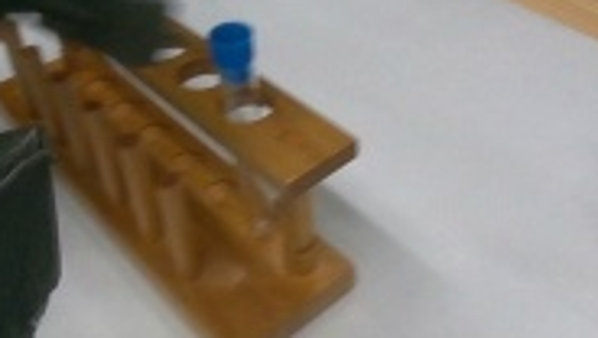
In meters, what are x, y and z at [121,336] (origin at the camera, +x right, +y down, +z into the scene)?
(-0.074, 0.070, 0.305)

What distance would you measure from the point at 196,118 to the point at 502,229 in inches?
6.26

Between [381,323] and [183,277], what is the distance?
0.283ft

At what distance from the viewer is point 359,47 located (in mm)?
463

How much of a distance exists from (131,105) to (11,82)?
79mm

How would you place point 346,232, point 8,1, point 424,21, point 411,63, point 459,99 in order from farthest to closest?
1. point 424,21
2. point 411,63
3. point 459,99
4. point 346,232
5. point 8,1

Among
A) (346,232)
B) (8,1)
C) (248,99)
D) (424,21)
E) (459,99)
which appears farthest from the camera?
(424,21)

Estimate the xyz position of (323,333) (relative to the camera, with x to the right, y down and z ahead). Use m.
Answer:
(0.011, 0.068, 0.303)

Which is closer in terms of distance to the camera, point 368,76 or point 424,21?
point 368,76

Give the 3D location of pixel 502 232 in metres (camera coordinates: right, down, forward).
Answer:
(0.098, 0.030, 0.340)

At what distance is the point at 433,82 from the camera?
43.2cm

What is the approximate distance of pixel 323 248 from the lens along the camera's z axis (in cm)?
31.7

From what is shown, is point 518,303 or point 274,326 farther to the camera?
point 518,303

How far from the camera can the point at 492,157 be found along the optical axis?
1.248 ft

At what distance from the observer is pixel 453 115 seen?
1.339 ft

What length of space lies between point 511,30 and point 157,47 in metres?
0.336

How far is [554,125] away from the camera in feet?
1.307

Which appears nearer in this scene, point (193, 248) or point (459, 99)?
point (193, 248)

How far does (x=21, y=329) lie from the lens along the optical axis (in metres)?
0.084

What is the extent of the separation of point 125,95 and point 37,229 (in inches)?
13.16

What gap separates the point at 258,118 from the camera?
0.274 meters

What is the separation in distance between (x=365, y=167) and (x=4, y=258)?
1.007 ft

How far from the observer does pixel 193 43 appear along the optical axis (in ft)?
1.030
